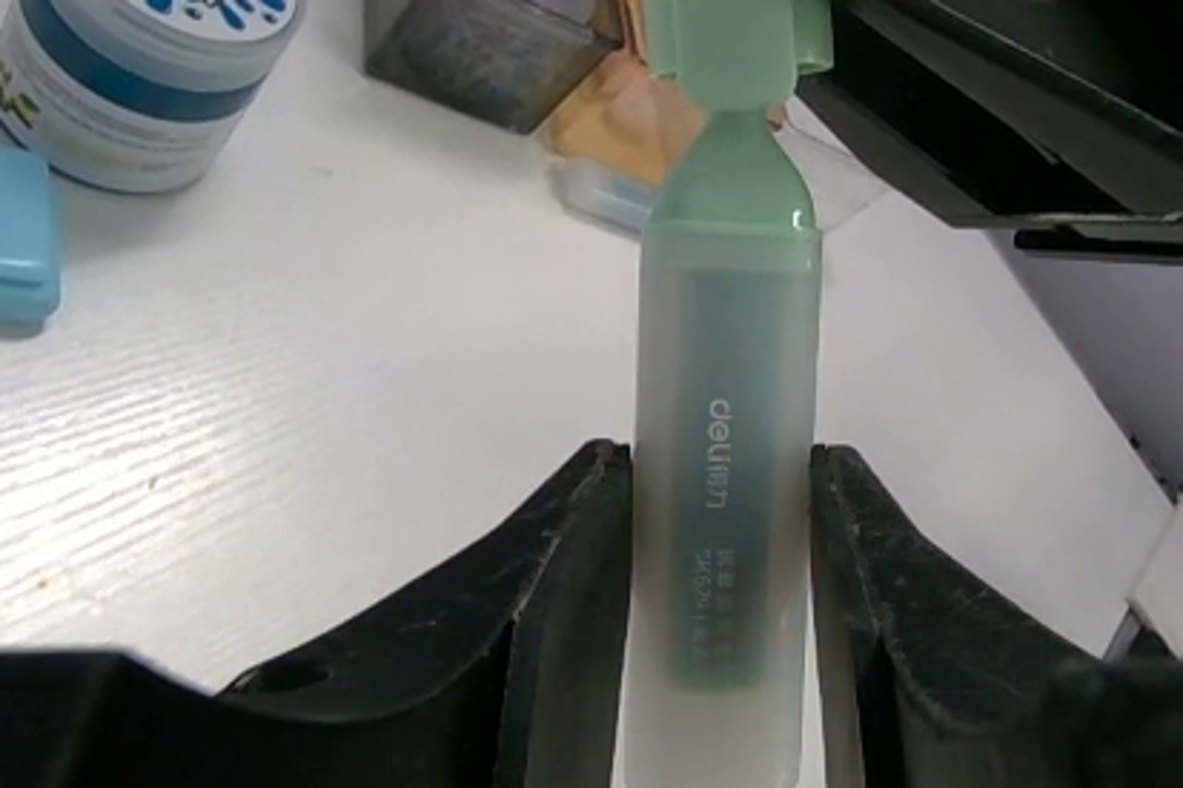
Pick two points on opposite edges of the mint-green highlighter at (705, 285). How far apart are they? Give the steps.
True size ≈ 2.2 cm
Endpoints: (643, 285), (818, 287)
Size in the image = √((818 - 643)² + (287 - 285)²) = 175 px
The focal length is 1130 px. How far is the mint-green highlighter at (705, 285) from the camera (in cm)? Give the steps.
Distance = focal length × true size / size in the image = 1130 × 2.2 / 175 = 14.2 cm
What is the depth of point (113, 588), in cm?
27.0
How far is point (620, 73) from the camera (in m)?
0.44
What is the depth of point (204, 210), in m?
0.34
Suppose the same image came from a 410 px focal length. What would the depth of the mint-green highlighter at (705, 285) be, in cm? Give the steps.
Distance = focal length × true size / size in the image = 410 × 2.2 / 175 = 5.2 cm
